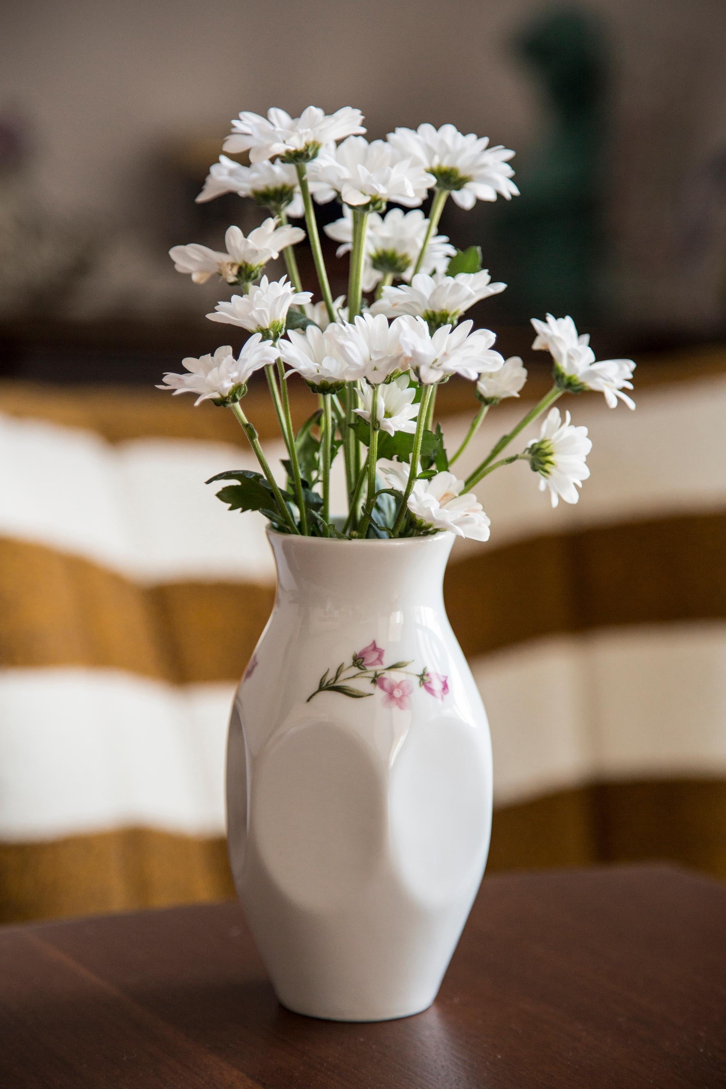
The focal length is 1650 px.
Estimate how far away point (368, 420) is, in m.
0.664
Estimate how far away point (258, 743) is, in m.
0.682
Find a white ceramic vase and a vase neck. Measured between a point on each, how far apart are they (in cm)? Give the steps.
White ceramic vase: pixel (358, 781), depth ≈ 67.0 cm
Vase neck: pixel (361, 570), depth ≈ 67.8 cm
Difference across the image ≈ 8.6 cm
Depth difference = 67.8 − 67.0 = 0.8 cm
Total distance = √(difference across the image² + depth difference²) = √(8.6² + 0.8²) = 8.6 cm
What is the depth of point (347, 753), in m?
0.671
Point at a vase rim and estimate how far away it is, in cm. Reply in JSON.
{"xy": [359, 542], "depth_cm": 67.0}
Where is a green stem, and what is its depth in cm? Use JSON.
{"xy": [293, 449], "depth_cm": 69.3}
